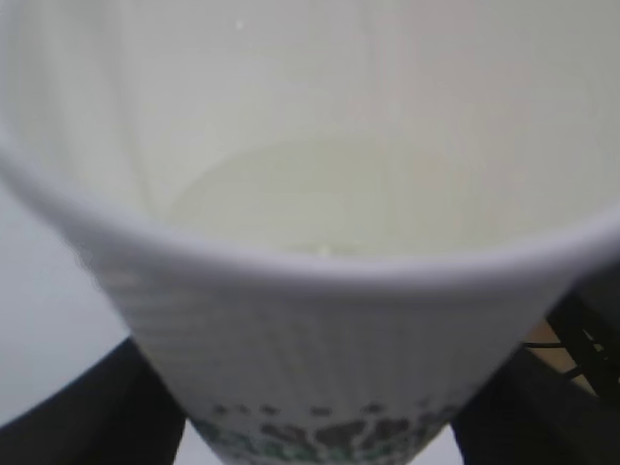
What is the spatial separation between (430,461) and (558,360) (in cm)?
12.6

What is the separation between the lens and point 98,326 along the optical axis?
1.256 feet

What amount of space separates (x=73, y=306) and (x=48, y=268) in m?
0.053

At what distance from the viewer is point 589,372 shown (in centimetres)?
36.0

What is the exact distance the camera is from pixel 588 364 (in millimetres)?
362

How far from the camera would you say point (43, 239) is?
454mm

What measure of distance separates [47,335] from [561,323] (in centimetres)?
36.4

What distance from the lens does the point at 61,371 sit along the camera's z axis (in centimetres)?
35.8

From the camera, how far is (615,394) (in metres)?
0.344

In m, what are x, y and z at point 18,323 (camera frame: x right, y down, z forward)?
(-0.211, 0.065, 0.388)

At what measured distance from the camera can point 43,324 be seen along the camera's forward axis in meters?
0.387

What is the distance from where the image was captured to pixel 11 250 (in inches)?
17.53

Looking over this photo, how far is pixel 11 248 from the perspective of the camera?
1.468 ft

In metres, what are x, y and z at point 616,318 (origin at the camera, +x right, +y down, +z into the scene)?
(0.201, 0.056, 0.354)

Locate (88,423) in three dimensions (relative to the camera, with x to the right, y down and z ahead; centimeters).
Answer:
(-3.1, 2.7, 7.5)
